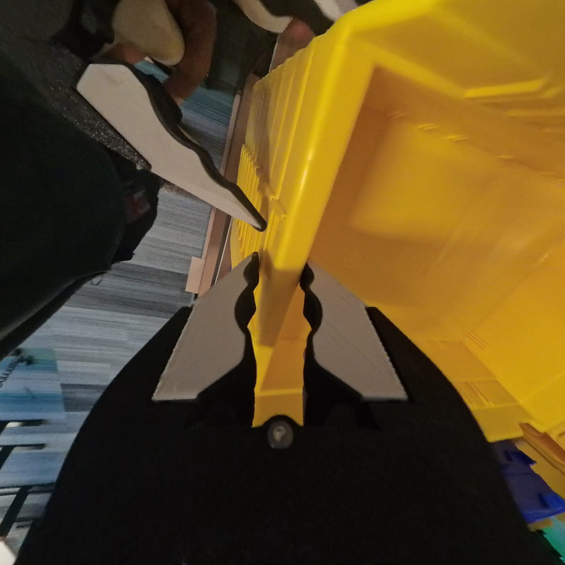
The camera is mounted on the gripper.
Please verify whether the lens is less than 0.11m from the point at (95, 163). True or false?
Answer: false
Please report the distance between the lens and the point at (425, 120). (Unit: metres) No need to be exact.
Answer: Close to 0.14m.
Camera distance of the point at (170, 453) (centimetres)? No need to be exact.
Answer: Estimated at 5cm.
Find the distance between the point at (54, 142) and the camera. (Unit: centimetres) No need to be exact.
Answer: Roughly 18cm.
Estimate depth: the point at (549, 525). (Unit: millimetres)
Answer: Roughly 399mm.
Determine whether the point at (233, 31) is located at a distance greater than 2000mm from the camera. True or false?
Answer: false
